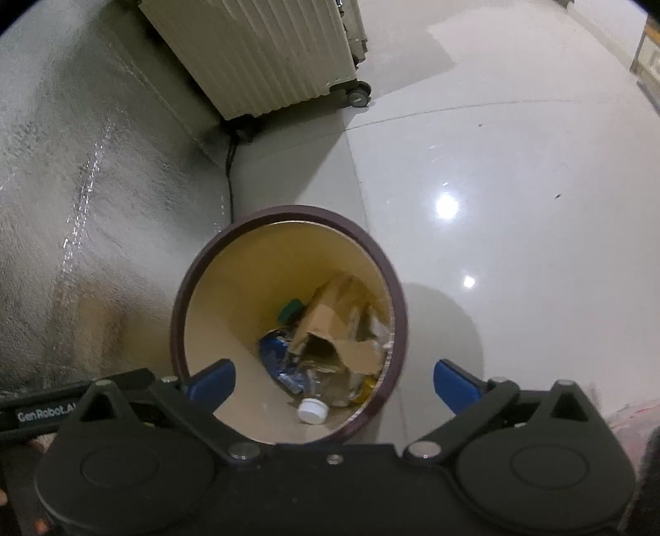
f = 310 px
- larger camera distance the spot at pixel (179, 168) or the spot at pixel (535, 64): the spot at pixel (535, 64)
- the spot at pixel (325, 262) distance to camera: 36.8 centimetres
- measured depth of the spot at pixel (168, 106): 41.6 centimetres
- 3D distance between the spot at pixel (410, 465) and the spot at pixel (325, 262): 32.3 centimetres
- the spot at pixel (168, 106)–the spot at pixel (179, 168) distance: 13.1 centimetres
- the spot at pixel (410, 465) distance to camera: 5.2 centimetres
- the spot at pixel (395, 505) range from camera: 4.1 centimetres
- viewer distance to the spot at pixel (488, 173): 54.2 centimetres
